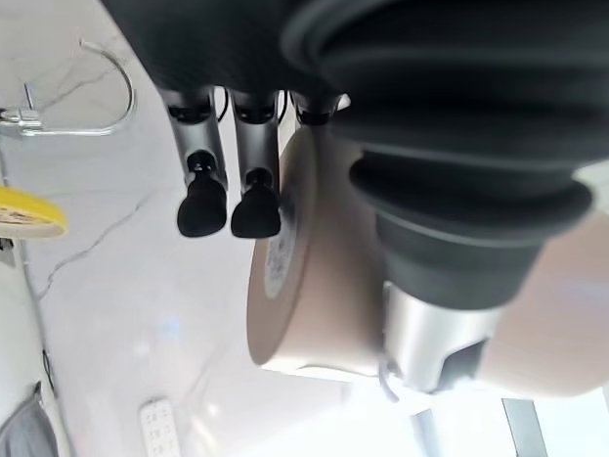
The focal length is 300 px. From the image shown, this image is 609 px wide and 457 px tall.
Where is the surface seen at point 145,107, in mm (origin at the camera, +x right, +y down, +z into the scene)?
(-453, -342, 894)

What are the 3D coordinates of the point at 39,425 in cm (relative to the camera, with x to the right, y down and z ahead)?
(-44.6, 33.1, 48.8)

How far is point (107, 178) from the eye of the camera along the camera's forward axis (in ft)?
2.630

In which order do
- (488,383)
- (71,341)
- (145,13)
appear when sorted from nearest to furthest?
(145,13) < (488,383) < (71,341)

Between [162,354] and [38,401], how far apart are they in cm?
26.7

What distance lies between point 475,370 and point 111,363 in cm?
85.8

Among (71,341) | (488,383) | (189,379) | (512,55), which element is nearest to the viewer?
(512,55)

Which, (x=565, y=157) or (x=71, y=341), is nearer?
(x=565, y=157)

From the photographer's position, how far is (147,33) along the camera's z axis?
0.071 m

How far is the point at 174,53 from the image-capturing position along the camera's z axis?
7.4 centimetres

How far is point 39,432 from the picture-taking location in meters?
0.484

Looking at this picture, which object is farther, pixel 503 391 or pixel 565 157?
pixel 503 391

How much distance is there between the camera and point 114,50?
88.9cm

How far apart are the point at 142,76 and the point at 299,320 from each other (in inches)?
41.29

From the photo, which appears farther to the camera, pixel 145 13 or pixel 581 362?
pixel 581 362

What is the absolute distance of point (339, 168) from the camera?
0.311 ft

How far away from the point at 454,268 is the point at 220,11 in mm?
70

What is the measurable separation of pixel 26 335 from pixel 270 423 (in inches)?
25.32

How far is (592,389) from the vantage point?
109mm

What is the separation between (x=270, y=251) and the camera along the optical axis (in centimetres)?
12.8

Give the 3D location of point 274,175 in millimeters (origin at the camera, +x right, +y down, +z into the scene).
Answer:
(-12, -21, 122)

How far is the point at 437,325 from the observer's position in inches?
2.83

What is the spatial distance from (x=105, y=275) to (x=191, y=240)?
0.222 meters
